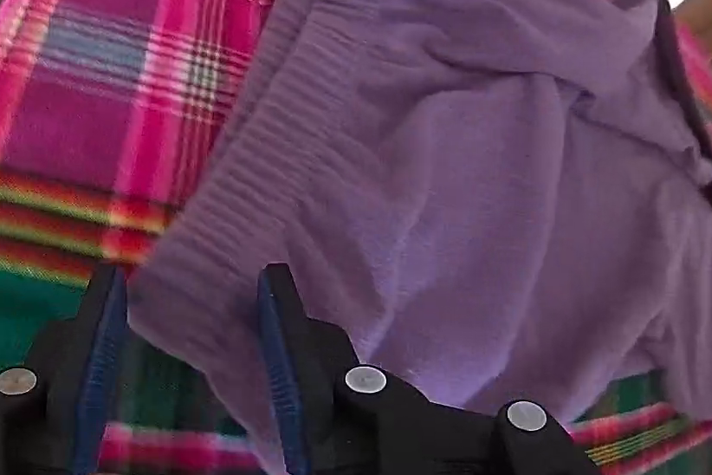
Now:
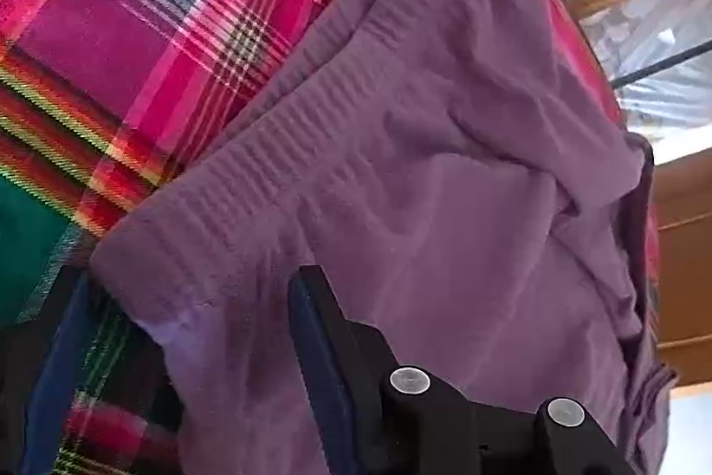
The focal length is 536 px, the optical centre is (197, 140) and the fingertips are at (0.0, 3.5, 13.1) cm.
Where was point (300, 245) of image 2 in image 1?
[308, 245]
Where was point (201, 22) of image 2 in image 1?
[157, 73]
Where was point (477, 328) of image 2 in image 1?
[518, 249]
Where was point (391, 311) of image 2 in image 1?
[415, 273]
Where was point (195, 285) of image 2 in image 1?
[212, 314]
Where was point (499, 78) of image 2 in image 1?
[462, 2]
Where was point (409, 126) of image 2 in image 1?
[388, 85]
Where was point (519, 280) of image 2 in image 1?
[547, 189]
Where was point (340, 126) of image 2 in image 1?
[316, 117]
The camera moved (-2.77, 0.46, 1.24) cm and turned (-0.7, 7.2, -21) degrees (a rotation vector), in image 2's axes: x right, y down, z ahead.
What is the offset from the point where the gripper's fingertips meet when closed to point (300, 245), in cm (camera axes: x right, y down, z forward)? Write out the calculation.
Match in image 1: (308, 245)
Lens distortion: small
Without the rotation = (308, 245) rotated by (0.7, -7.2, 21) degrees = (198, 257)
Disparity in x = 198 - 300 = -102 px
Pixels from centre = 198 - 197 = 1 px
Depth = (focal length * move right - pixels from centre * move ahead) / disparity = (536 * (-2.77) - 1 * 1.24) / (-102) = (-1484.72 - 1.24) / (-102) = -1485.96 / (-102) = 14.6 cm
Right of the camera = (x - centre x) * depth / focal length = (300 - 197) * 14.6 / 536 = 2.8 cm
Down from the camera = (y - centre y) * depth / focal length = (245 - 140) * 14.6 / 536 = 2.9 cm
Offset = (right, down, depth) - fingertips = (2.8, 2.9, 14.6) - (0.0, 3.5, 13.1) = (2.8, -0.6, 1.5) cm
Between the fingers? no
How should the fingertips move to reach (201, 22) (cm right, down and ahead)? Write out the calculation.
Match in image 1: (157, 73)
Lens distortion: small
Without the rotation = (157, 73) rotated by (0.7, -7.2, 21) degrees = (118, 43)
Disparity in x = 118 - 201 = -83 px
Pixels from centre = 118 - 197 = -79 px
Depth = (focal length * move right - pixels from centre * move ahead) / disparity = (536 * (-2.77) - (-79) * 1.24) / (-83) = (-1484.72 - (-97.96)) / (-83) = -1386.76 / (-83) = 16.7 cm
Right of the camera = (x - centre x) * depth / focal length = (201 - 197) * 16.7 / 536 = 0.1 cm
Down from the camera = (y - centre y) * depth / focal length = (22 - 140) * 16.7 / 536 = -3.7 cm
Offset = (right, down, depth) - fingertips = (0.1, -3.7, 16.7) - (0.0, 3.5, 13.1) = (0.1, -7.2, 3.6) cm
Between the fingers? no
